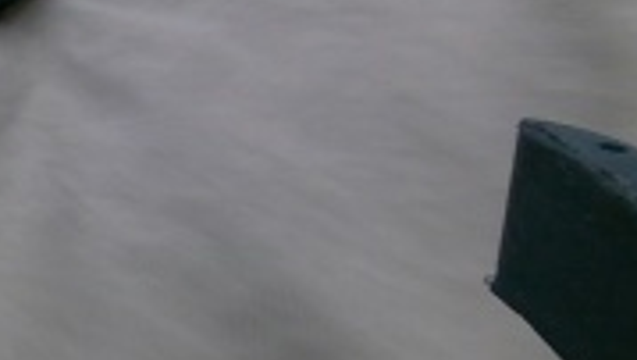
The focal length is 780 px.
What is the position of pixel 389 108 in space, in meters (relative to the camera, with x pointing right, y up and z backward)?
(0.017, 0.018, -0.200)

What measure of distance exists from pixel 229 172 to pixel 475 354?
6.5 cm

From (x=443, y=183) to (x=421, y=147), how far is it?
10mm

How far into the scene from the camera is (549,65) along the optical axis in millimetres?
210

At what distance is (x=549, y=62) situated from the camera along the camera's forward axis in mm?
210

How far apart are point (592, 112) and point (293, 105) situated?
2.82 inches

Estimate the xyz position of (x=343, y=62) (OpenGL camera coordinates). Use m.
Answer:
(0.006, 0.031, -0.204)

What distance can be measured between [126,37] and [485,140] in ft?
0.303

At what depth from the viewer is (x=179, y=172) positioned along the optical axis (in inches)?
7.13

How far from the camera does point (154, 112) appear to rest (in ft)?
0.612

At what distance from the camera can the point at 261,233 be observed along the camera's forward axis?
0.583 feet

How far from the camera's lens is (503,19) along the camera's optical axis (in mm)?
215

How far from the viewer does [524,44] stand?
21.2cm

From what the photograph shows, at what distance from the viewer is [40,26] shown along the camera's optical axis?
0.637 ft

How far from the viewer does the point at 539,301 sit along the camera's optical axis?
10.2cm

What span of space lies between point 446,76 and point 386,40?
0.018 metres

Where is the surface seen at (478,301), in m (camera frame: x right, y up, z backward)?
(0.033, -0.026, -0.181)
